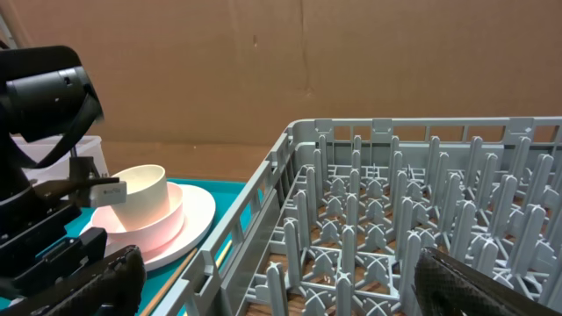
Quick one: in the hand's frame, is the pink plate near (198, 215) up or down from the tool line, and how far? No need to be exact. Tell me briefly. It's 0.17 meters down.
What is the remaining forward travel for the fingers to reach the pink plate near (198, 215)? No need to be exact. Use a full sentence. Measured along the approach axis, the fingertips are short of the pink plate near (198, 215) by 0.26 meters.
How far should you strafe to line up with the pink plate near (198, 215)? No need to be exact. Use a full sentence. Taken left-right from the claw, the pink plate near (198, 215) is located 0.11 meters to the left.
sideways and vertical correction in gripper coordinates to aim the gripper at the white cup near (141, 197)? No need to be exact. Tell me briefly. You'd move 0.16 meters to the left and 0.11 meters down.
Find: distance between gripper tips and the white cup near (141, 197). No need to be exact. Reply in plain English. Straight-line range from the fingertips to the white cup near (141, 197): 0.29 meters.
